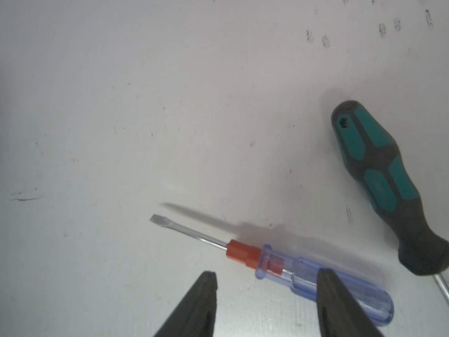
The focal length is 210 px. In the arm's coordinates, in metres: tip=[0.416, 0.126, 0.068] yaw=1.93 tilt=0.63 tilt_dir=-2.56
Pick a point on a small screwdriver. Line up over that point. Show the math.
Small screwdriver: at (370, 152)
Going straight down, the gripper lands at: (270, 250)
Gap right in the picture ≈ 0.058 m
Gap up in the picture ≈ 0.056 m
Picture right, in the arm's axes = (cos(yaw), sin(yaw)) = (cos(1.93), sin(1.93)) = (-0.352, 0.936)
Picture up, in the arm's axes = (-sin(yaw), cos(yaw)) = (-0.936, -0.352)
Move = gap right × picture right + gap up × picture up = 0.058 × (-0.352, 0.936) + 0.056 × (-0.936, -0.352) = (-0.073, 0.035) m
Goal = tip + move = (0.416, 0.126) + (-0.073, 0.035) = (0.343, 0.161) m
Distance to move = √((-0.073)² + 0.035²) = 0.081 m
Already lined up (within 0.02 m)? 0.081 ≥ 0.02, so no
